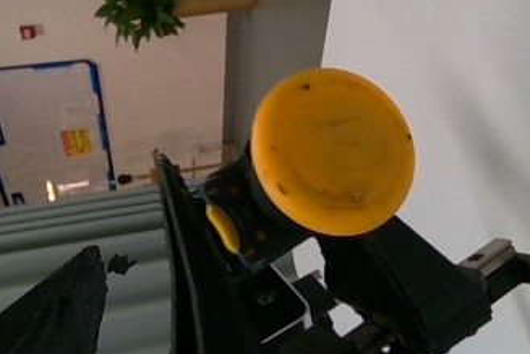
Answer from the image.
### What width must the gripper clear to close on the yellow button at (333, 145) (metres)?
Roughly 0.038 m.

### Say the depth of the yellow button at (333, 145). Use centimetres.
It's about 13.9 cm away.

